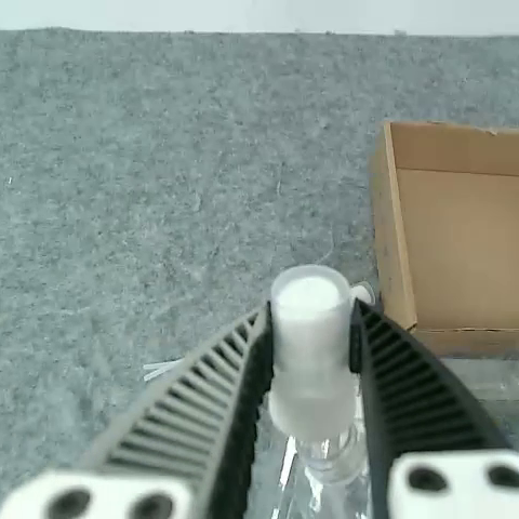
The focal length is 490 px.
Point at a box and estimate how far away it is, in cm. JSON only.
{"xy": [505, 341], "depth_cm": 34.1}
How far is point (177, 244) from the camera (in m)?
0.390
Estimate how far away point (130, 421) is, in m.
0.087
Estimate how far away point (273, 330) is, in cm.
13.0
